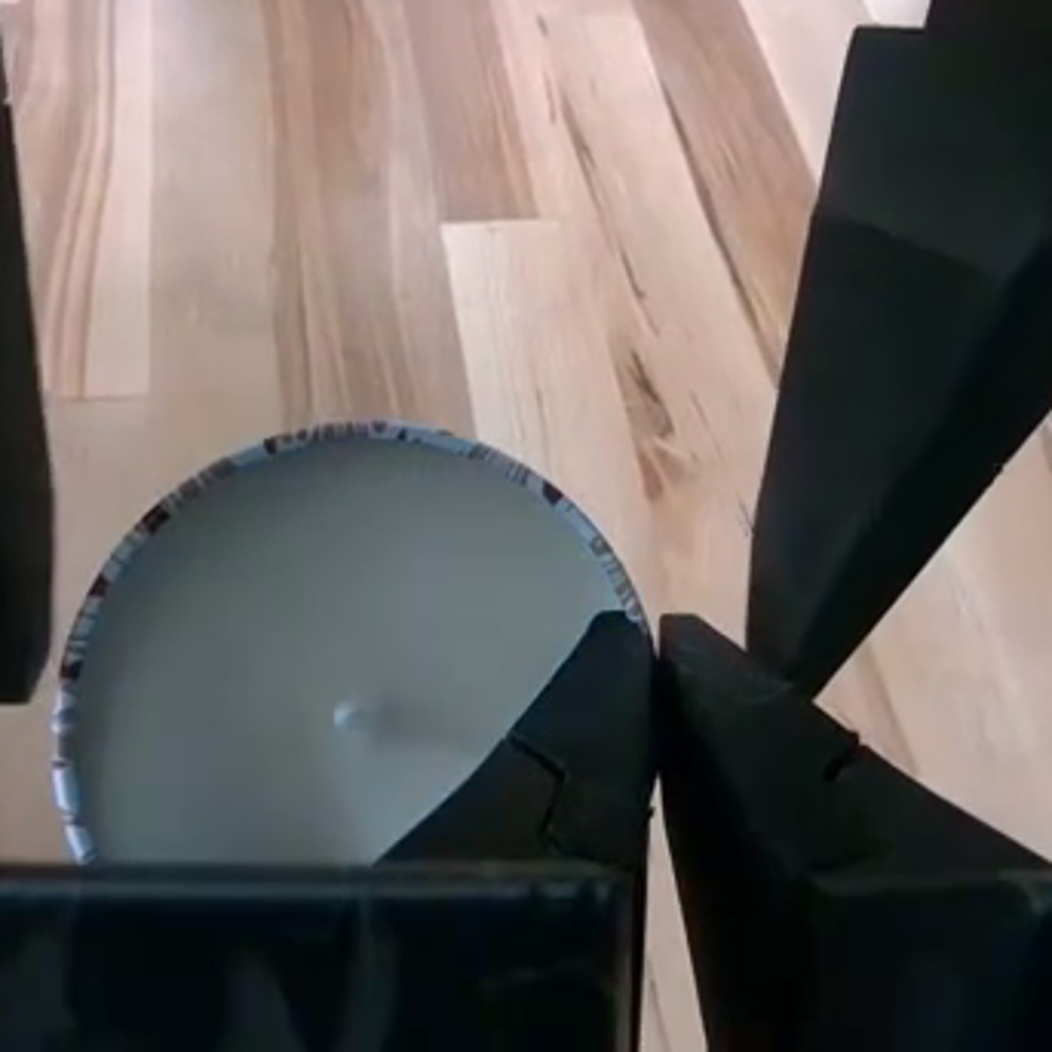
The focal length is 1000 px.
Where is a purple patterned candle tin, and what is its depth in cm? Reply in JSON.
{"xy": [345, 602], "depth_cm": 10.5}
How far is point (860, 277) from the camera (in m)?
0.105
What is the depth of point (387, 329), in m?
0.296
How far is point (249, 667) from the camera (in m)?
0.102
